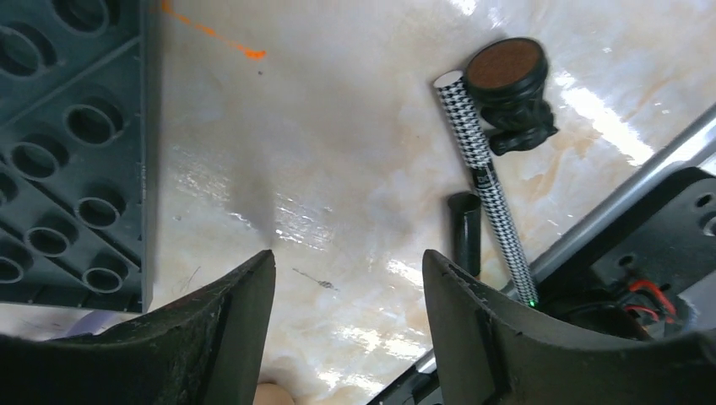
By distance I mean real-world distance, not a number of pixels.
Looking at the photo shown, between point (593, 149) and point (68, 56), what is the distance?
18.2 cm

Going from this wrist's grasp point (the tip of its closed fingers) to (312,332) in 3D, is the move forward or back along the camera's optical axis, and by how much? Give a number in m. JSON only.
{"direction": "forward", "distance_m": 0.041}

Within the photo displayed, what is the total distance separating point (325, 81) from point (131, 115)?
60mm

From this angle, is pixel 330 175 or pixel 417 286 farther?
pixel 417 286

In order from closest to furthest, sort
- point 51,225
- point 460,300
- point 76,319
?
point 460,300
point 51,225
point 76,319

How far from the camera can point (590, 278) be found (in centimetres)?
18.4

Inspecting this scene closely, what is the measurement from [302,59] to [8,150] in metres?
0.09

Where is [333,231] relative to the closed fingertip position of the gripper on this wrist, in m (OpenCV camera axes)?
(-0.006, -0.009, 0.005)

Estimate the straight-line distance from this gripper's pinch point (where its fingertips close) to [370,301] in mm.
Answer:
44

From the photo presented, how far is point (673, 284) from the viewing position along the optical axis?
19.5 centimetres

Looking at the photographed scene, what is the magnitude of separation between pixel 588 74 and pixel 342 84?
8.8cm

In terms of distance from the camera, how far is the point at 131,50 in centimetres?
9.9

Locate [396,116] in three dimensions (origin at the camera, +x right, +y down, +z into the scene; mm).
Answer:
(13, -31, 128)

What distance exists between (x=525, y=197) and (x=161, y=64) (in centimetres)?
14.5

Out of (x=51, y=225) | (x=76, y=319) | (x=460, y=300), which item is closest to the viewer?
(x=460, y=300)

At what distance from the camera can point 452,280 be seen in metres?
0.11

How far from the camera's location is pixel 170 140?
122 mm

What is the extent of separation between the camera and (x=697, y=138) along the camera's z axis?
0.495ft

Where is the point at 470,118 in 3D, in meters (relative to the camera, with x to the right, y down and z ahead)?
(0.038, -0.029, 0.124)

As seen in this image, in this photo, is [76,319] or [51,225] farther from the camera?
[76,319]

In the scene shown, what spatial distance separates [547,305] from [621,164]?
7.8 centimetres

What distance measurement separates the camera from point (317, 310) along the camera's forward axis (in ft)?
0.59

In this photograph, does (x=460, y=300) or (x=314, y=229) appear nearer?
(x=460, y=300)

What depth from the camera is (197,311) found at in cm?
8.1

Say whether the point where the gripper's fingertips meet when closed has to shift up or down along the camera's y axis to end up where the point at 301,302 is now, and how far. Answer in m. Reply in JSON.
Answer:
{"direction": "down", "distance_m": 0.026}

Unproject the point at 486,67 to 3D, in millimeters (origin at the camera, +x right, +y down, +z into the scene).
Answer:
(40, -43, 113)

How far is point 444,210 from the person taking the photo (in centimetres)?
15.5
